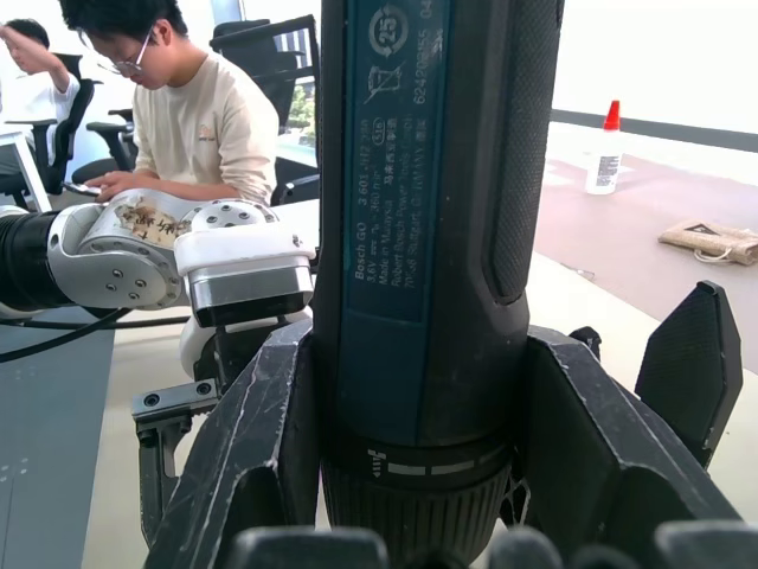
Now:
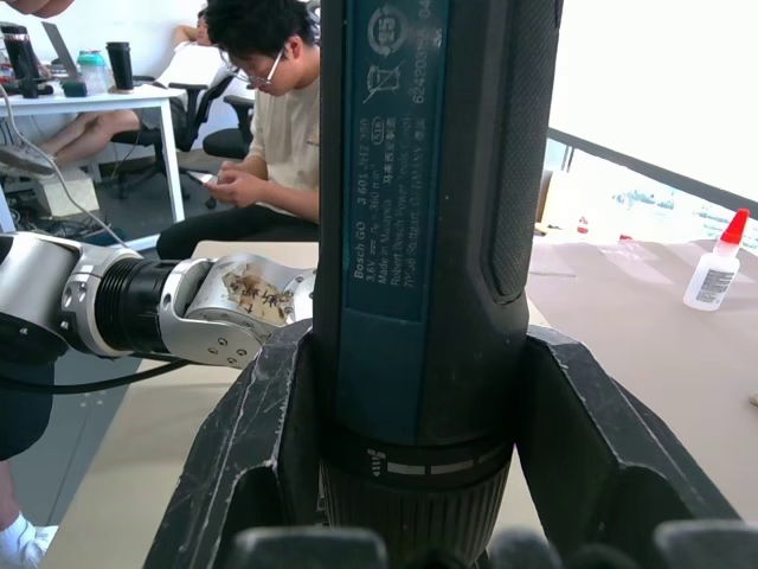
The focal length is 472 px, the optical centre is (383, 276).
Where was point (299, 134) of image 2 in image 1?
[189, 133]
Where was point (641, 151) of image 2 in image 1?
hidden
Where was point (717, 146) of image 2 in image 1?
[574, 75]
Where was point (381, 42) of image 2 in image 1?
moved
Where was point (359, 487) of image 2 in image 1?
on the gripper
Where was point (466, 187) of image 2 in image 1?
on the gripper
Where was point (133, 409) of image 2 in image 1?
[126, 364]
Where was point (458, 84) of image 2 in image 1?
on the gripper
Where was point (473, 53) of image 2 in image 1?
on the gripper
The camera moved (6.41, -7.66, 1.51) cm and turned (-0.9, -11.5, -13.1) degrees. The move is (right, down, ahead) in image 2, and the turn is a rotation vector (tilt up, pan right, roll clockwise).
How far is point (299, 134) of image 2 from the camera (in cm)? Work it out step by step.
Same point in image 1: (189, 133)
Lens distortion: small
With the camera's turn undone = (189, 133) rotated by (0.9, 11.5, 13.1) degrees = (327, 105)
Parallax in y = 105 - 134 = -29 px
Pixels from centre = 105 - 276 = -171 px
Depth = (focal length · move down - pixels from centre · move ahead) / parallax = (472 · (-7.66) - (-171) · 1.51) / (-29) = (-3615.52 - (-258.21)) / (-29) = -3357.31 / (-29) = 115.8 cm
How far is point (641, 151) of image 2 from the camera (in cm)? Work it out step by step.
Same point in image 1: hidden, so can't triangulate
Depth by eye ≈ 104.0 cm
